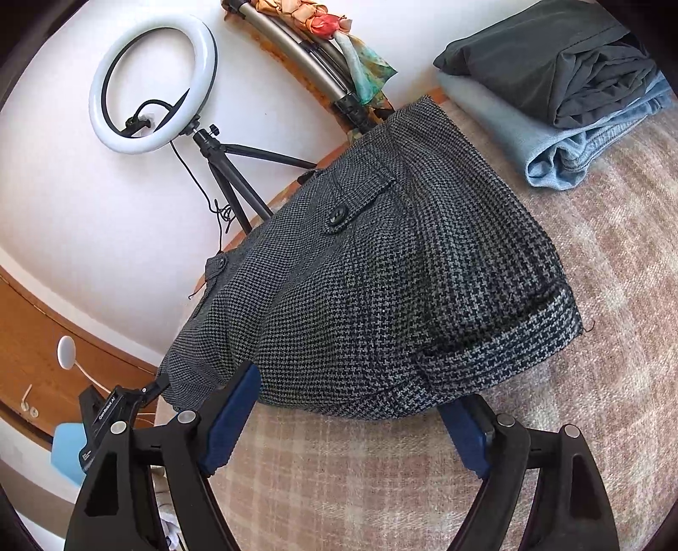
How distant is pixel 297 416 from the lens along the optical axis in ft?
0.544

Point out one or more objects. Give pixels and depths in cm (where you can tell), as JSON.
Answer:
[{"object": "pink-and-cream plaid blanket", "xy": [615, 339]}, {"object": "grey houndstooth wool pants", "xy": [382, 271], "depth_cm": 11.0}]

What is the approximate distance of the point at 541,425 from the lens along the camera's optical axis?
0.239ft

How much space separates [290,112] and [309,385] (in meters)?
0.389

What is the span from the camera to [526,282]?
0.063 m

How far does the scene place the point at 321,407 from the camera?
11.7 cm

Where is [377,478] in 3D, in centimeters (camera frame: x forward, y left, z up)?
(10.9, -1.8, -9.5)

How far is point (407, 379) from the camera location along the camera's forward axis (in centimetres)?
8.6

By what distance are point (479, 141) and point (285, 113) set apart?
11.81 inches

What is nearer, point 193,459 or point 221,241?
point 193,459

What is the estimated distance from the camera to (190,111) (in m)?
0.255

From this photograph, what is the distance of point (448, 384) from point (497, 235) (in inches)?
2.10

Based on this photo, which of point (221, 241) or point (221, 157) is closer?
point (221, 157)

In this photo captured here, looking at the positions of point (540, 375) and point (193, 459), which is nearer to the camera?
point (193, 459)

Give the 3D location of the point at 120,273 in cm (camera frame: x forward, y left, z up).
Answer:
(70.0, 81.6, 7.4)

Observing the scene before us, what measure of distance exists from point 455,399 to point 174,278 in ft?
2.808

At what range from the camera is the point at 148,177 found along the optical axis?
0.405m

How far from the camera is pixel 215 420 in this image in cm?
7.0
